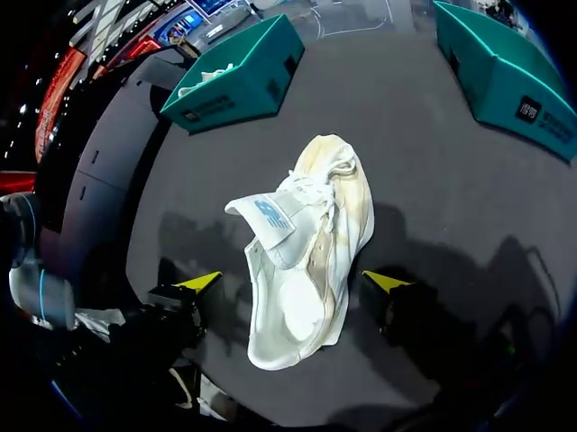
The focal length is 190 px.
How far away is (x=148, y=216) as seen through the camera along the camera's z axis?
1.780ft

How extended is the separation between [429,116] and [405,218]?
183mm

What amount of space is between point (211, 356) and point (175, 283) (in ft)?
0.64

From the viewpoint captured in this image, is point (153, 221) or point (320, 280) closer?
point (320, 280)

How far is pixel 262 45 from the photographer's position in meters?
0.28

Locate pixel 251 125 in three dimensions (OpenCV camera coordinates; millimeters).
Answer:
(-93, -187, 402)

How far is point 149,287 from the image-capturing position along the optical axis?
0.43m

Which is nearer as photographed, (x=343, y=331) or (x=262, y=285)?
(x=262, y=285)

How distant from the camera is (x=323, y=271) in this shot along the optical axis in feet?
0.50

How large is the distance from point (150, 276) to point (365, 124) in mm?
686

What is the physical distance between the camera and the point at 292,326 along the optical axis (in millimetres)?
164

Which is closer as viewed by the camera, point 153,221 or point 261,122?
point 261,122

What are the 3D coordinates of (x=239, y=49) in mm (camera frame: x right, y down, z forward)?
(-177, -524, 457)

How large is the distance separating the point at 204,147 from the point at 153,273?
40.4cm

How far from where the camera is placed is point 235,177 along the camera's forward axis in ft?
1.22

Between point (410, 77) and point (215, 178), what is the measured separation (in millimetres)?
474

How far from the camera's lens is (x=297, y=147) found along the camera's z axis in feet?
1.06

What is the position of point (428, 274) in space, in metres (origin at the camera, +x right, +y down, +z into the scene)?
(0.168, 0.084, 0.181)

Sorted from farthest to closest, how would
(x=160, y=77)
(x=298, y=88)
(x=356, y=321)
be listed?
(x=160, y=77)
(x=298, y=88)
(x=356, y=321)

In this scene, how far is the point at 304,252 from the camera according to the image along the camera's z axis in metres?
0.14

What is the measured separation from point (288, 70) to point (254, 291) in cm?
46.2

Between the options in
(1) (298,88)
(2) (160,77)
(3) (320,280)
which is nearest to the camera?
(3) (320,280)

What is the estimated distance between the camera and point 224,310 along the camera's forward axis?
29.3 cm
